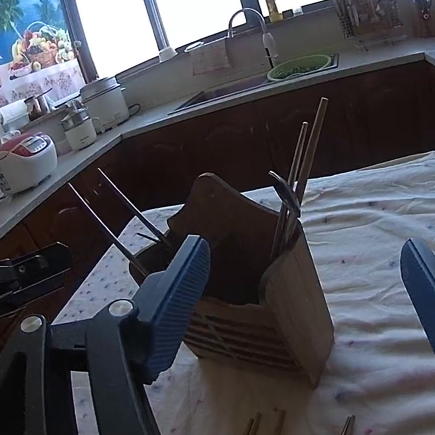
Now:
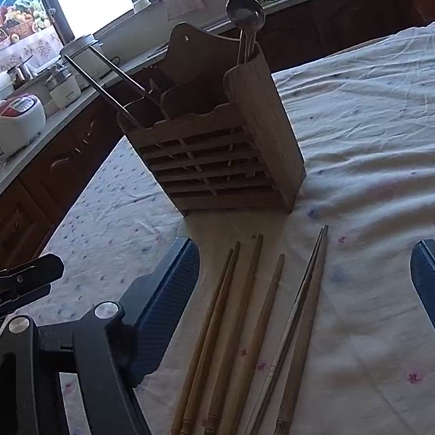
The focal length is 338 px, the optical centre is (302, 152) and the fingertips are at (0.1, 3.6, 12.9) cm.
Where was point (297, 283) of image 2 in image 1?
out of view
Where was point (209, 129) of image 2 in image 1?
[237, 319]
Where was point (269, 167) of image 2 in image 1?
[298, 357]
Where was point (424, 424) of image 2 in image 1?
out of view
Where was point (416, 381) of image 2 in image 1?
out of view
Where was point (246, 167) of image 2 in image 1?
[273, 352]
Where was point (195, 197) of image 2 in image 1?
[212, 352]
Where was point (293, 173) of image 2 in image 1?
[322, 351]
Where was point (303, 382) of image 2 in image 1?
out of view
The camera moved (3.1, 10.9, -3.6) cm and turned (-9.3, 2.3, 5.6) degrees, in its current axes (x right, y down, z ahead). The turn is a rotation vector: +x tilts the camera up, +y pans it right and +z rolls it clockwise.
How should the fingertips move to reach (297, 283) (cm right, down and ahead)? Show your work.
Match in image 1: out of view, so can't triangulate
Depth ≈ 23.8 cm
Right of the camera ≈ -0.4 cm
Down from the camera ≈ 9.7 cm
Offset = (right, down, depth) − fingertips = (-0.4, 9.7, 23.8) − (0.1, 3.6, 12.9) = (-0.5, 6.1, 10.9) cm
Between the fingers? no
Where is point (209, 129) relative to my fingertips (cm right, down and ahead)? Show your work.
Match in image 1: (237, 319)
Lens distortion: too large to triangulate
Depth ≈ 27.3 cm
Right of the camera ≈ -7.7 cm
Down from the camera ≈ -1.9 cm
Offset = (right, down, depth) − fingertips = (-7.7, -1.9, 27.3) − (0.1, 3.6, 12.9) = (-7.8, -5.5, 14.4) cm
Between the fingers? no
